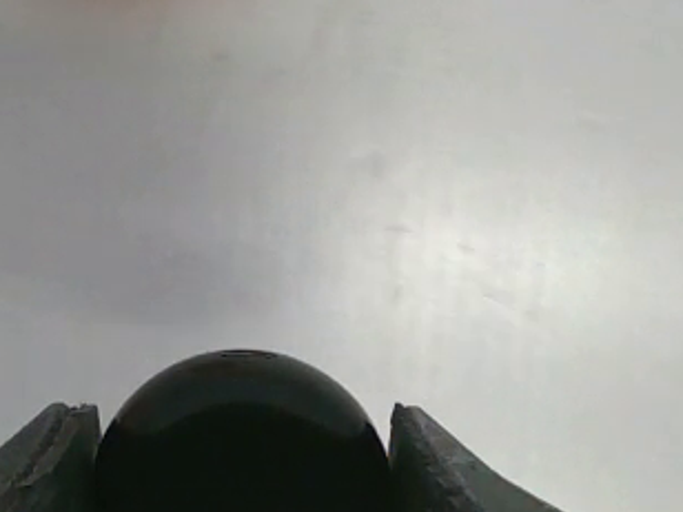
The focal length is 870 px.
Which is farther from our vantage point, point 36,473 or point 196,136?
point 196,136

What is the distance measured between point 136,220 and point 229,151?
2.7 centimetres

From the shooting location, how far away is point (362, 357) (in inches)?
8.36

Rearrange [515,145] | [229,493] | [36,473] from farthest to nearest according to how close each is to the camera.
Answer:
[515,145] > [229,493] > [36,473]

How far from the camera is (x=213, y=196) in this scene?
20.1 cm

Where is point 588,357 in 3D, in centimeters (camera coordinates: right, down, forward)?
(6.0, 2.6, 22.1)

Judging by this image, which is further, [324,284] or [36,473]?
[324,284]

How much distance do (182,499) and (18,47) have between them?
0.371 ft

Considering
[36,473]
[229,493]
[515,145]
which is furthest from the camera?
[515,145]

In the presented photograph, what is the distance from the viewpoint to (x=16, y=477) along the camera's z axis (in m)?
0.10

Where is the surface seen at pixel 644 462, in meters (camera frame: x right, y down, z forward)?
(0.077, 0.053, 0.228)

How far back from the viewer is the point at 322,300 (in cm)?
20.9

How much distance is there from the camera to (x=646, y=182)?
8.48 inches

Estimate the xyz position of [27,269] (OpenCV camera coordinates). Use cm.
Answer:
(-7.3, 0.3, 19.7)

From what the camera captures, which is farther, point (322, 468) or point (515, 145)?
point (515, 145)

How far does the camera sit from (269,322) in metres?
0.21

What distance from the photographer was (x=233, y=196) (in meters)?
0.20

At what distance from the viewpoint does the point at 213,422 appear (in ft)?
0.43

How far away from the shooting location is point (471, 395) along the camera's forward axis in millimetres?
218

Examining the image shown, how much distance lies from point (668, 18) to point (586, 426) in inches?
3.88

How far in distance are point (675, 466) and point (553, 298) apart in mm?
57

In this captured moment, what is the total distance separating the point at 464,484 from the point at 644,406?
0.14 meters

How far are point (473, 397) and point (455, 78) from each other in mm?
77
